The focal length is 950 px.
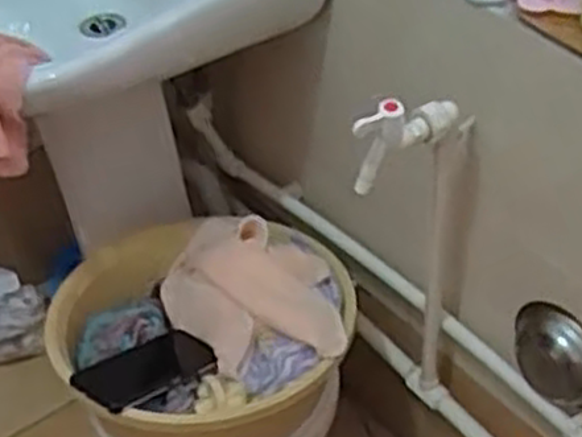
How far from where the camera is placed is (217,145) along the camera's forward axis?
4.667ft

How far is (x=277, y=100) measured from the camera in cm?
139.1

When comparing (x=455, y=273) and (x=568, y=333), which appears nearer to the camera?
(x=568, y=333)

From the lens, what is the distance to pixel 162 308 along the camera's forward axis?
121.0cm

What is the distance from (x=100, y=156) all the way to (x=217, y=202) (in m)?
0.20

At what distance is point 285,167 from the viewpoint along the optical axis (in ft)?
4.83

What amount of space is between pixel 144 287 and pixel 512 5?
578 millimetres

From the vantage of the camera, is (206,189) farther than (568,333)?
Yes

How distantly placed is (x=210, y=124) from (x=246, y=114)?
2.21 inches

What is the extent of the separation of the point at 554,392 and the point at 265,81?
0.60 metres

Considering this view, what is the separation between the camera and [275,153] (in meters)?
1.46

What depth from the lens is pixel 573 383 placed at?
106.8cm

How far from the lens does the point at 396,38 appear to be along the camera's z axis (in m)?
1.30

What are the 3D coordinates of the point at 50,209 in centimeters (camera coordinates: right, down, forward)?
(-38.2, -1.5, 157.1)

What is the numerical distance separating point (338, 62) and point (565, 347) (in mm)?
519

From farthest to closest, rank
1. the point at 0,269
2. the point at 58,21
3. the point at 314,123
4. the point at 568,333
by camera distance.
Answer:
the point at 0,269, the point at 314,123, the point at 58,21, the point at 568,333

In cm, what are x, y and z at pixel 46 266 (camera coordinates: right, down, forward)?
(-40.5, 8.0, 163.9)

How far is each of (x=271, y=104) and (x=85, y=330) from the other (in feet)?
1.42

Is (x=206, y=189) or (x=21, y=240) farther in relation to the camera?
(x=21, y=240)

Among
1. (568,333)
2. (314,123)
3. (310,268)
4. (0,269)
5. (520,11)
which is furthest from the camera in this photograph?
(0,269)

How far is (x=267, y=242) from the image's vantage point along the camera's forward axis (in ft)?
3.88

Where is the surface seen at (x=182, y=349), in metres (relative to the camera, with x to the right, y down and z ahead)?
(-0.127, 0.155, 1.145)

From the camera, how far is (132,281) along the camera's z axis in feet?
4.02
